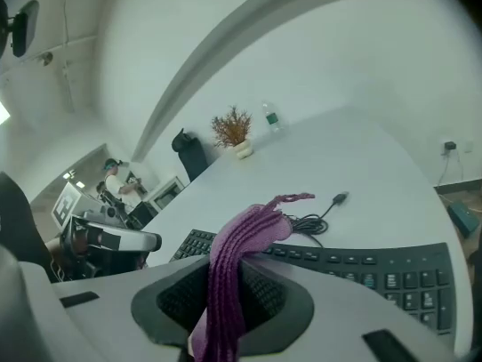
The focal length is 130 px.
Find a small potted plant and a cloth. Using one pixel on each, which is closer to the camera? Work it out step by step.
Small potted plant: pixel (230, 128), depth ≈ 62.3 cm
Cloth: pixel (262, 224), depth ≈ 10.2 cm
Compare the depths: 10.2 < 62.3
Closer: cloth
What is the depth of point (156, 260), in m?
0.331
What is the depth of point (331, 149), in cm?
30.6
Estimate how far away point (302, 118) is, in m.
0.701
